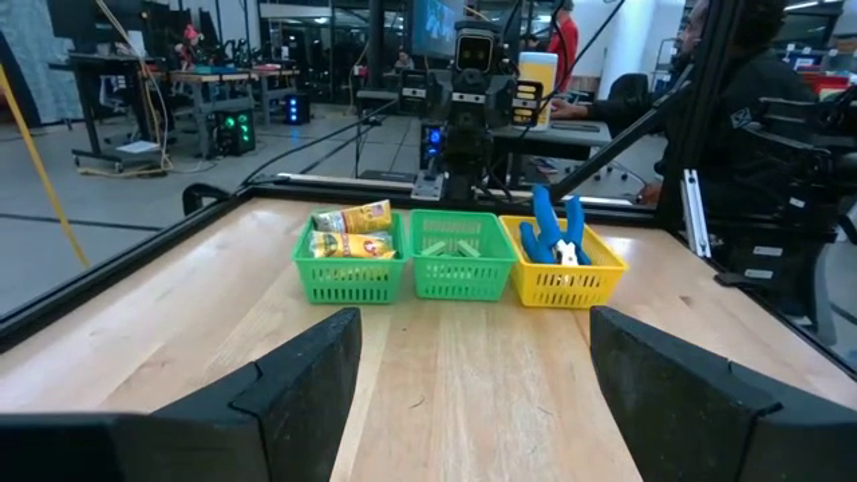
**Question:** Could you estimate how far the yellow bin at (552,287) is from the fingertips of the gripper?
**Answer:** 14.3 in.

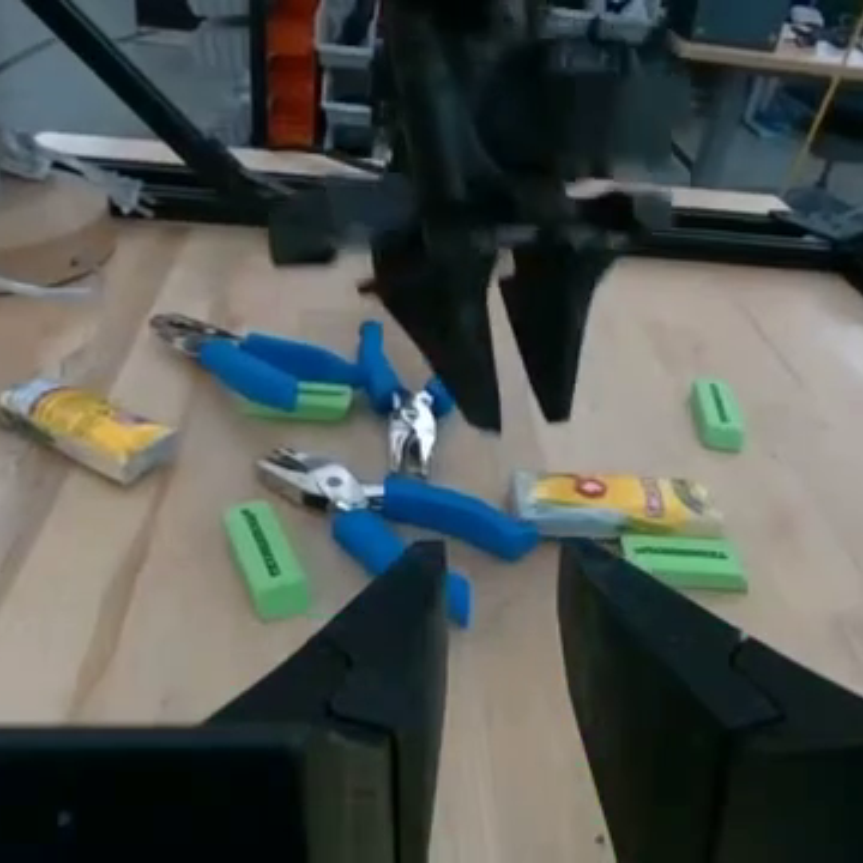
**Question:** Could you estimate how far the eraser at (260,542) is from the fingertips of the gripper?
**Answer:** 9.2 in.

